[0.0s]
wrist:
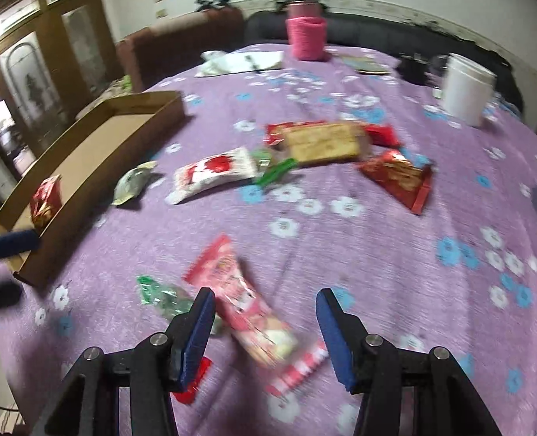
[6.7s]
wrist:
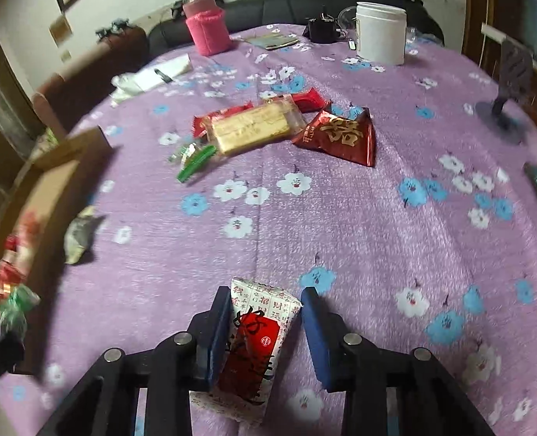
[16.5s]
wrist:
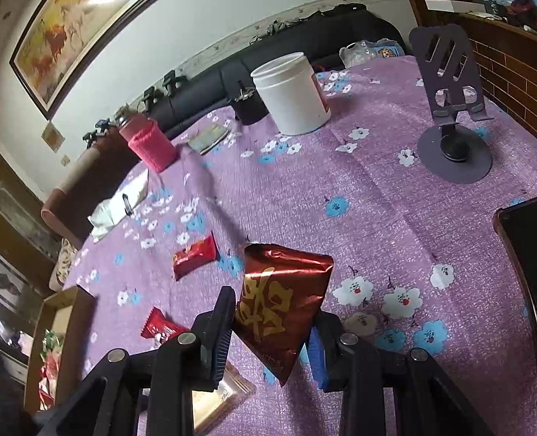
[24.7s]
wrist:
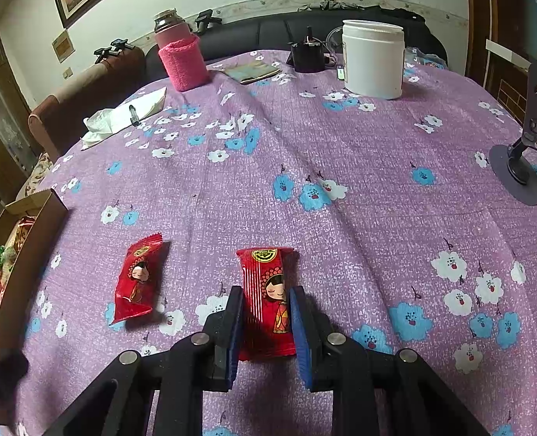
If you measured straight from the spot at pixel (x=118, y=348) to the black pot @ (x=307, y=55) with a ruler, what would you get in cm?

I'd say 46.4cm.

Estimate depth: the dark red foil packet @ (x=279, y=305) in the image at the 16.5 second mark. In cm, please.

Its depth is about 8.7cm.

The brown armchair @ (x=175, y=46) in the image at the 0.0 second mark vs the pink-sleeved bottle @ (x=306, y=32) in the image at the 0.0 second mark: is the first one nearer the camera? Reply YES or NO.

NO.

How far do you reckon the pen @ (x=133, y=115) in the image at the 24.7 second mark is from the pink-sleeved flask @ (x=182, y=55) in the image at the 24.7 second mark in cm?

Just about 14.7cm.

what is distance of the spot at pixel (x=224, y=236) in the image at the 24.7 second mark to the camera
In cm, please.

That's 16.2cm.

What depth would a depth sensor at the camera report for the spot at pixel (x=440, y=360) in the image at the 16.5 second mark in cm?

I'd estimate 9.4cm.

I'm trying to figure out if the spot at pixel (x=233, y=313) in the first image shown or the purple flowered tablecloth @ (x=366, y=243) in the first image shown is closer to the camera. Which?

The spot at pixel (x=233, y=313) in the first image shown is closer to the camera.

